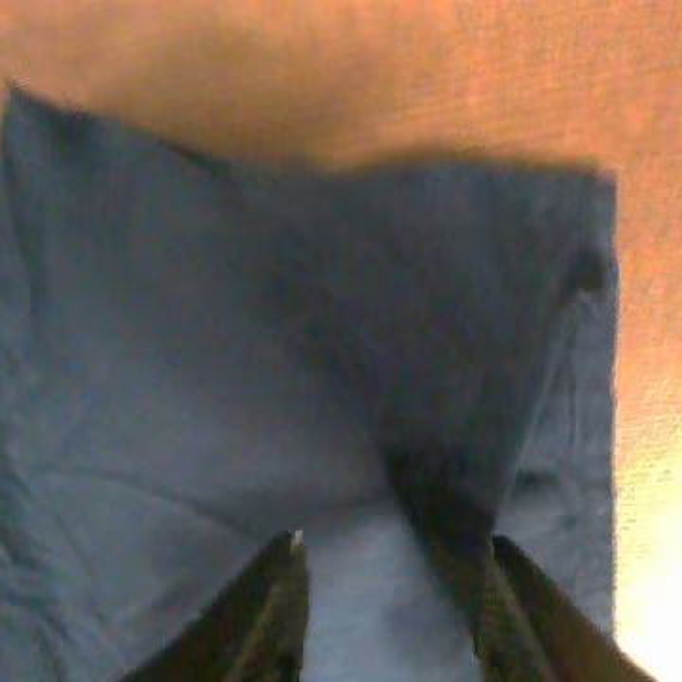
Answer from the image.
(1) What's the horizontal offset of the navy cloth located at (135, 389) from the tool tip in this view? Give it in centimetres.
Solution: 10.4 centimetres left
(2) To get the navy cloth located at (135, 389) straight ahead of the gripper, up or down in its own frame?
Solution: down
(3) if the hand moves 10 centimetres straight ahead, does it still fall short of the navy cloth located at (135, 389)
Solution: yes
